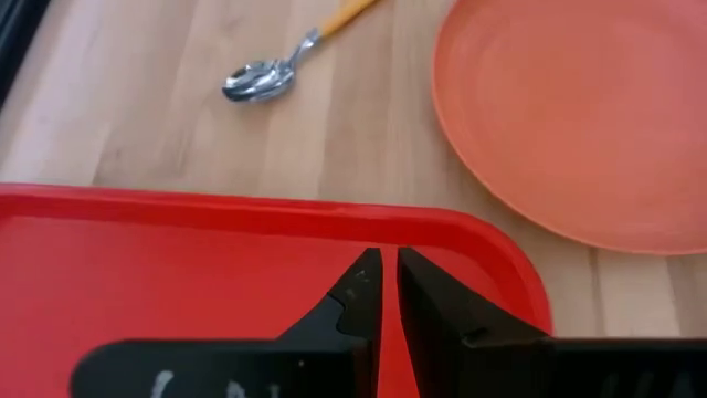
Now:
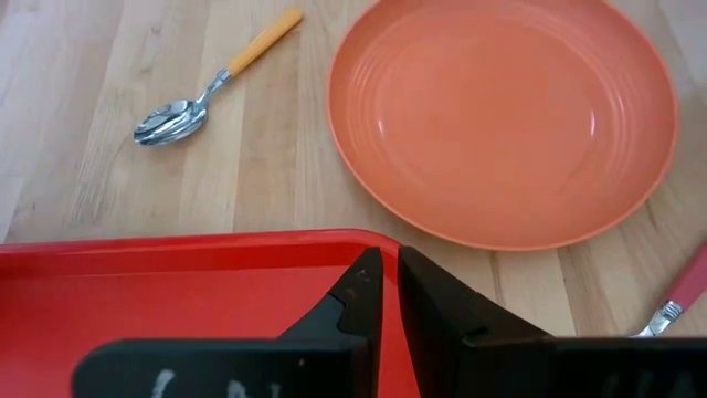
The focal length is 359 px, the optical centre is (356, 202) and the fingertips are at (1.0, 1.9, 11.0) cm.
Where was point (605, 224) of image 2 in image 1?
out of view
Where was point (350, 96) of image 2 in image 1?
[451, 73]
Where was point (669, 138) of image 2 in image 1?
out of view
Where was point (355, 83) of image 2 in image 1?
[456, 58]
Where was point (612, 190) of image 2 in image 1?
out of view
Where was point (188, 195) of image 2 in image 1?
[272, 155]
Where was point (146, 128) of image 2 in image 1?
[233, 84]
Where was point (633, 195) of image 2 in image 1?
out of view
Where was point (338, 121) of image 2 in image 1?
[439, 98]
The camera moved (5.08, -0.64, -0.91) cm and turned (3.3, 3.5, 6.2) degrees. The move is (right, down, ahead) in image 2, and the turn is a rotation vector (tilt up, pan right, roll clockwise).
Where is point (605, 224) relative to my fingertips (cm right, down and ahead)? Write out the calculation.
In image 1: out of view, so can't triangulate
Depth by eye ≈ 22.9 cm
Right of the camera ≈ 16.1 cm
Down from the camera ≈ 1.4 cm
Offset = (right, down, depth) - fingertips = (16.1, 1.4, 22.9) - (1.0, 1.9, 11.0) = (15.1, -0.5, 11.9) cm
If I closed now, would that point be between the fingertips? no
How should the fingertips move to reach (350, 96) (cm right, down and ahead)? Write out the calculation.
In image 1: (451, 73)
Lens distortion: small
Corrected for the turn = (451, 73) rotated by (-3.3, -3.5, -6.2) degrees = (413, 89)
Parallax in x = 413 - 350 = 63 px
Pixels from centre = 413 - 356 = 57 px
Depth = (focal length * move right - pixels from centre * move ahead) / parallax = (359 * 5.08 - 57 * (-0.91)) / 63 = (1823.72 - (-51.87)) / 63 = 1875.59 / 63 = 29.8 cm
Right of the camera = (x - centre x) * depth / focal length = (350 - 356) * 29.8 / 359 = -0.5 cm
Down from the camera = (y - centre y) * depth / focal length = (96 - 202) * 29.8 / 359 = -8.8 cm
Offset = (right, down, depth) - fingertips = (-0.5, -8.8, 29.8) - (1.0, 1.9, 11.0) = (-1.5, -10.7, 18.8) cm
If I closed now, would that point be between the fingertips? no
